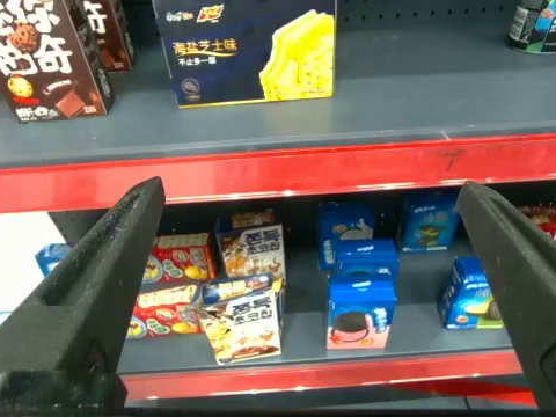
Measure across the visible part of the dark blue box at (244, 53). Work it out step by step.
Real size ~ 15.5 cm
Endpoints: (165, 53), (335, 53)
Apparent size = 335 - 165 = 170 px
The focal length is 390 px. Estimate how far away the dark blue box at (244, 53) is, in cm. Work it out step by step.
Distance from the camera = focal length * real size / apparent size = 390 * 15.5 / 170 = 35.6 cm
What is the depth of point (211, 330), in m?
0.538
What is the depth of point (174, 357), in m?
0.599
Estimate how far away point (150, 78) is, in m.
0.438
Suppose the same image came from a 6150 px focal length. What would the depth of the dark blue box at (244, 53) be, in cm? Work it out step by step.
Distance from the camera = focal length * real size / apparent size = 6150 * 15.5 / 170 = 560.7 cm
